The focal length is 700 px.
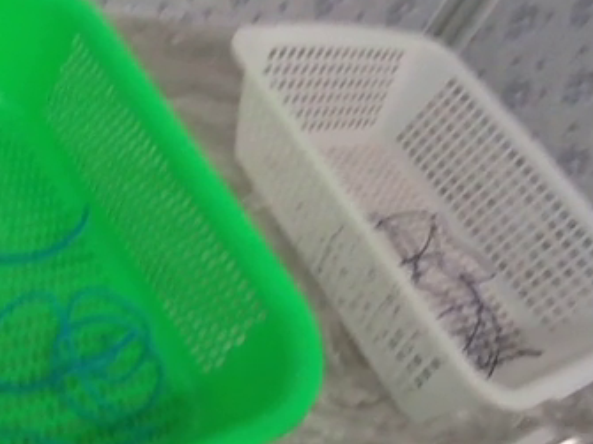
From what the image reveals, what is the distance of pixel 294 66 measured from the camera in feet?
1.947

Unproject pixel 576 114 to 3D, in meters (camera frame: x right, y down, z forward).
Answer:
(0.321, -0.123, 0.824)

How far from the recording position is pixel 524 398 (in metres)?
0.408

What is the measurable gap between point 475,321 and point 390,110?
23.1 centimetres

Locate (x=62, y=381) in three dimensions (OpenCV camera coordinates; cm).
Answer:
(-13.6, 9.2, 39.1)

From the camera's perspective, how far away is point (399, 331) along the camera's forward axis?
0.458 metres

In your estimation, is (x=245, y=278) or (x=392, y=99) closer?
(x=245, y=278)

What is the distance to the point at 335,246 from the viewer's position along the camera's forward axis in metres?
0.493

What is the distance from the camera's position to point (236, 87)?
67.6 centimetres

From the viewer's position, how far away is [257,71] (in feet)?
1.677

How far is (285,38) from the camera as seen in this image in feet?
1.867

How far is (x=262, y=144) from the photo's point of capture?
0.543 m

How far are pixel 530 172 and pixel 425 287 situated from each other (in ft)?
0.472

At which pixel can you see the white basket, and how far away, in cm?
(585,250), 59.6 cm

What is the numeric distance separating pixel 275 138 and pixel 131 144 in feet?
0.375

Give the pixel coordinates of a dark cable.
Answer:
(475, 331)

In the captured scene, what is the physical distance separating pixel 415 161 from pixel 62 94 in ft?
1.151

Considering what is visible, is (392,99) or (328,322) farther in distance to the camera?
(392,99)

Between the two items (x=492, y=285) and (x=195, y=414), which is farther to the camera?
(x=492, y=285)
